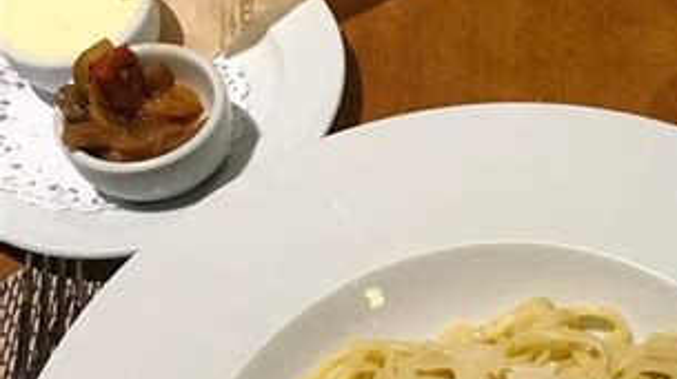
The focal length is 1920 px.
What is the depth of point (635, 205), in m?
0.639
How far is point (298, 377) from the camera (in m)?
0.632
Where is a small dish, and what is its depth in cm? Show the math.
Location: (178, 158)
Edges: (112, 196), (220, 78)
Apparent size = sqrt((220 - 112)^2 + (196 - 78)^2) = 160 px
Physical size: about 5.7 cm
Depth = focal length * physical size / apparent size = 1920 * 5.7 / 160 = 68.4 cm
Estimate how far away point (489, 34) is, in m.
0.747
